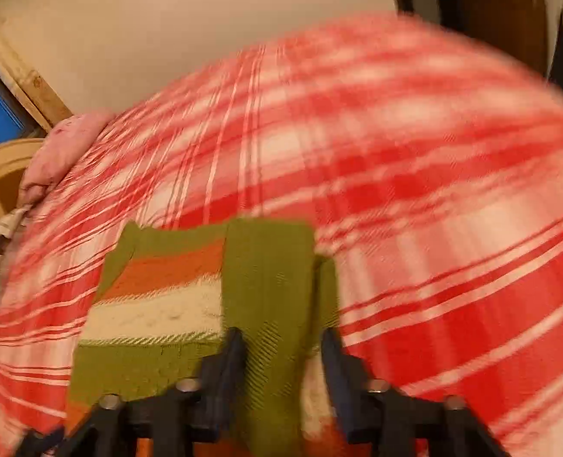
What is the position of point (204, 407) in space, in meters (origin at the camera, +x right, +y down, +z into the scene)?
(-0.024, 0.054, 0.065)

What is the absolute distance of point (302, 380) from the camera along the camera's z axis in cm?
12.5

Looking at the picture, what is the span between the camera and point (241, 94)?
0.48 meters

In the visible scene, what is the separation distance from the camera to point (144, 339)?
149 mm

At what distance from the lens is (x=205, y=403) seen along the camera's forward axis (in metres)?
0.07

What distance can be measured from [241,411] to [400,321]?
4.06 inches

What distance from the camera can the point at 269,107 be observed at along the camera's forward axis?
37.6 centimetres

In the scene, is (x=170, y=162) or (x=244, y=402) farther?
(x=170, y=162)

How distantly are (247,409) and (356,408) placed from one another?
73 millimetres

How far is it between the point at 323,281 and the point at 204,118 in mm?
419

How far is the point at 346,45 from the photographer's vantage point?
0.54 m

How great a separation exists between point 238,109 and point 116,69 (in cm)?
156.7

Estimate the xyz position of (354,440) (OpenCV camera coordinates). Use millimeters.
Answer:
(22, 62, 58)

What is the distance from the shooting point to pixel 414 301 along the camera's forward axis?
0.14 metres

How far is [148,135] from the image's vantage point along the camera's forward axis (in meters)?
0.55

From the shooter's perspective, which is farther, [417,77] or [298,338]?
[417,77]

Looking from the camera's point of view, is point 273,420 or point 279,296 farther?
point 279,296

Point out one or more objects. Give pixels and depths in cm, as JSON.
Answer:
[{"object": "sweater", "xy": [269, 279], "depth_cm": 16.0}]
